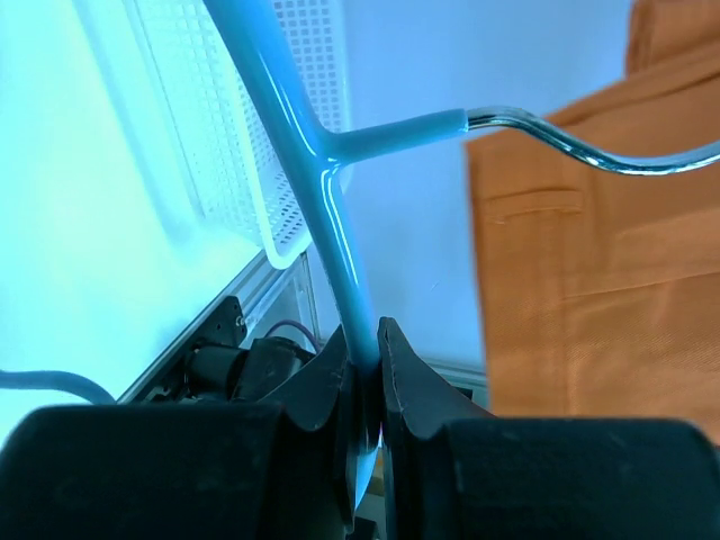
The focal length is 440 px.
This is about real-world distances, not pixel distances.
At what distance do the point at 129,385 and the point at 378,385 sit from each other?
0.400 metres

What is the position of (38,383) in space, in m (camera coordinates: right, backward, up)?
(-0.249, -0.331, -0.086)

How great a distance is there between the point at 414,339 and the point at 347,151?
0.747 meters

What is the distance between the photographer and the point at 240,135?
0.372m

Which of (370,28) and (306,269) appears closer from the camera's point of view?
(370,28)

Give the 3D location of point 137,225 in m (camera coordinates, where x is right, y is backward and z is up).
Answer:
(-0.212, -0.407, 0.042)

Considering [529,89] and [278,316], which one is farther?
[278,316]

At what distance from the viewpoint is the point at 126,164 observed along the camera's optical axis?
385 mm

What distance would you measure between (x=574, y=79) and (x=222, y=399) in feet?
1.761

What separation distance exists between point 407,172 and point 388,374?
0.566m

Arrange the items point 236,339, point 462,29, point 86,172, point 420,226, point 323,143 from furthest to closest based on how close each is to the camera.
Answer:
point 420,226 > point 236,339 > point 462,29 > point 86,172 > point 323,143

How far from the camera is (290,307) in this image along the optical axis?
0.745m

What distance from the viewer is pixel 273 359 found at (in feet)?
1.442

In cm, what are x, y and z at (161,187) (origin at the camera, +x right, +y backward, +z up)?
(-20.0, -42.8, 8.2)

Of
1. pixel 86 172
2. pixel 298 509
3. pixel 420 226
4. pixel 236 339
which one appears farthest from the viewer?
pixel 420 226

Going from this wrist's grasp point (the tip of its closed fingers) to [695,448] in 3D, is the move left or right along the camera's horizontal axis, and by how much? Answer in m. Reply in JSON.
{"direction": "right", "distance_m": 0.024}

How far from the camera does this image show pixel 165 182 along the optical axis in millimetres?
433

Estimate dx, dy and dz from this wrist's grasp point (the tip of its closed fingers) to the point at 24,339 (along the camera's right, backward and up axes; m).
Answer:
(-0.251, -0.169, -0.031)

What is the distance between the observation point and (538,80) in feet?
1.698

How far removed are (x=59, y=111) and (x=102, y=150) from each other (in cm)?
4.4

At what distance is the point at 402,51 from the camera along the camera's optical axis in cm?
54.7

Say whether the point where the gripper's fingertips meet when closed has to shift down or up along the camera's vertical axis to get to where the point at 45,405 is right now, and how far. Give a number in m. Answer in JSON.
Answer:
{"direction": "down", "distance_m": 0.085}

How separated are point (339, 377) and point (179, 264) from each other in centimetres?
42.4

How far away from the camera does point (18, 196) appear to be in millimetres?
301

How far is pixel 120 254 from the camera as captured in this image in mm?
392

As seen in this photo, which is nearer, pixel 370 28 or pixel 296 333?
pixel 370 28

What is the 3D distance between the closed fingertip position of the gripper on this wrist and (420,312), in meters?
0.626
